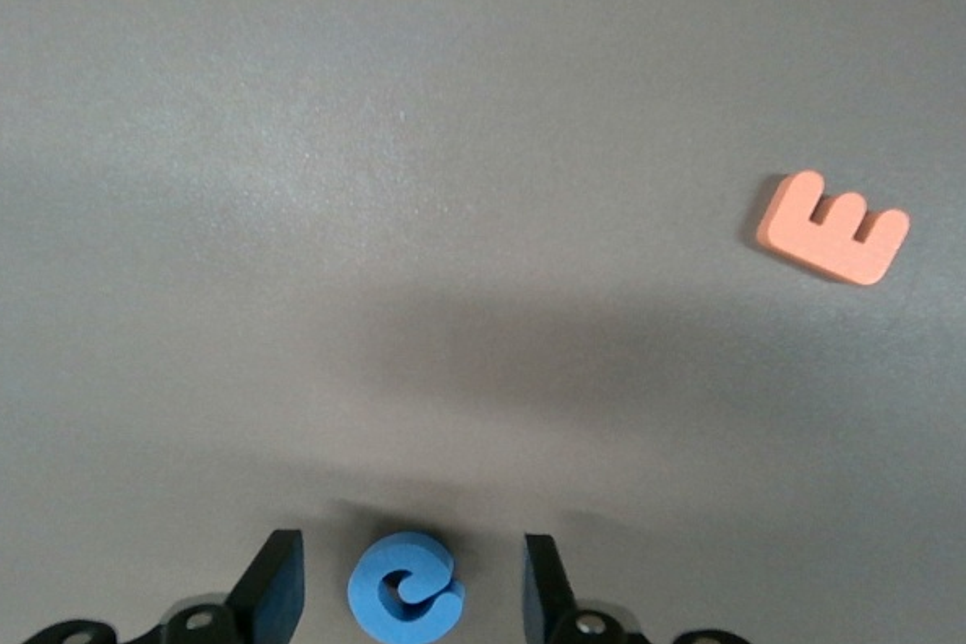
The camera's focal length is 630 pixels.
how much do i slide the jaws over and up or down so they're lined up on the blue C-shaped letter at pixel (404, 592)
Slide 0 cm left and 1 cm down.
What distance separates the blue C-shaped letter at pixel (404, 592) from the camera?
18 cm or so.
